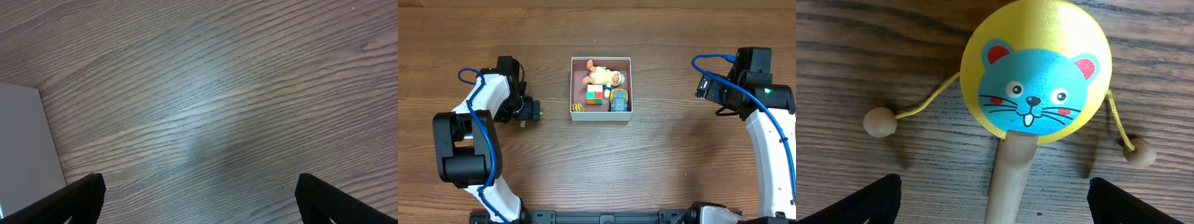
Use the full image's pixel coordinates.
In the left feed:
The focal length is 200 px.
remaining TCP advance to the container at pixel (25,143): 0.142 metres
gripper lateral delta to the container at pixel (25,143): 0.221 metres left
